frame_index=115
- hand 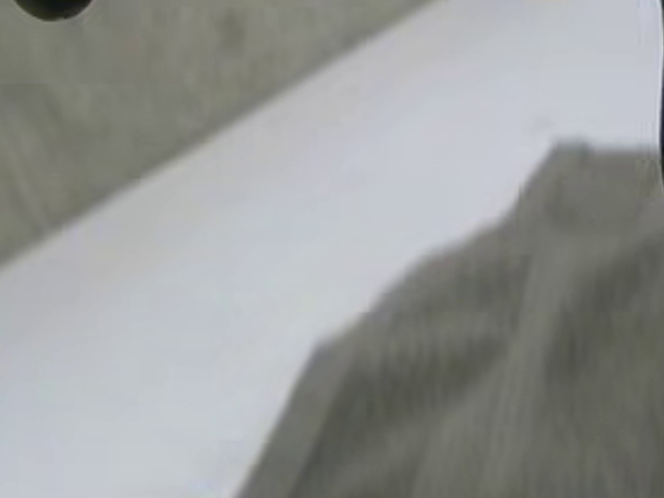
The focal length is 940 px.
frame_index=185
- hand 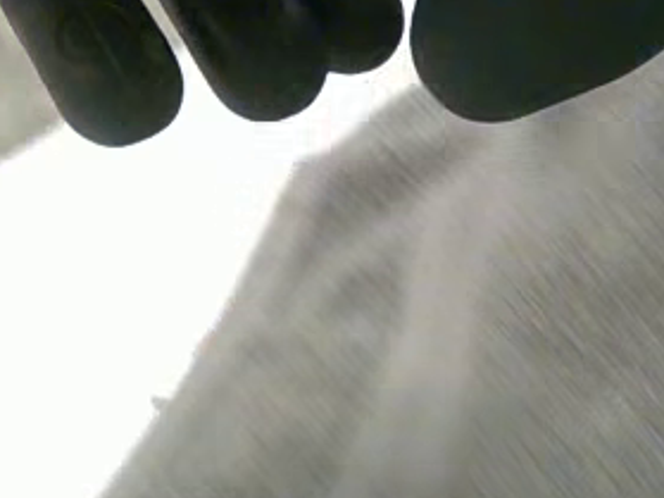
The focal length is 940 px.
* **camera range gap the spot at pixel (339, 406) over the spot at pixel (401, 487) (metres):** 0.03
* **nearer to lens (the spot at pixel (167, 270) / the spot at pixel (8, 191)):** spot at pixel (167, 270)
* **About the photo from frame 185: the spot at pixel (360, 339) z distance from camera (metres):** 0.26
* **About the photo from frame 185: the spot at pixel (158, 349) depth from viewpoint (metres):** 0.34
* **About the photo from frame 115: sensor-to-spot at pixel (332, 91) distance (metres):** 0.75
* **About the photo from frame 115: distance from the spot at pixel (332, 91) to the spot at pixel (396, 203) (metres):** 0.27
